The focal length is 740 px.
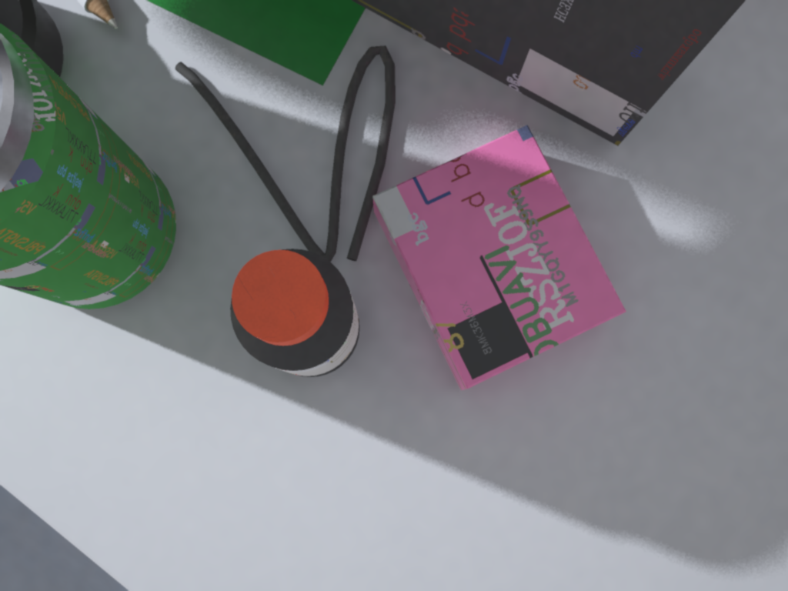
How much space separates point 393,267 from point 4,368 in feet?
0.595

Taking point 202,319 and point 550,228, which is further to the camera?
point 202,319

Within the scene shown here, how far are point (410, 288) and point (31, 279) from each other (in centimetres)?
15.6

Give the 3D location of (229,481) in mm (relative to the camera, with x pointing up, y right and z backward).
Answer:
(-82, -72, -324)

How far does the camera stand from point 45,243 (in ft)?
0.775

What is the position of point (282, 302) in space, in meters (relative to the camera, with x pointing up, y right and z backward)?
(-0.002, -0.036, -0.235)

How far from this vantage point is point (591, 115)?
334mm

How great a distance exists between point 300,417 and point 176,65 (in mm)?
176

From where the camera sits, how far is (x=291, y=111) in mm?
350

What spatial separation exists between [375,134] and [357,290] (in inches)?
2.97

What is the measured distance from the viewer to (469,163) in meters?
0.317

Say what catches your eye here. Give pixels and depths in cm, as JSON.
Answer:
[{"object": "bottle", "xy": [295, 312], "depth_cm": 23.5}]

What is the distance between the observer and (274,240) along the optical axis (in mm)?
341

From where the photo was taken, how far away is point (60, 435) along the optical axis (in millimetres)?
327

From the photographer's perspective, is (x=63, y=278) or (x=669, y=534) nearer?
(x=63, y=278)

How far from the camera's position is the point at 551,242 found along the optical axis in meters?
0.312

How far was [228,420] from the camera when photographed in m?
0.328

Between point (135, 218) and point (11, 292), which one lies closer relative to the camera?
point (135, 218)
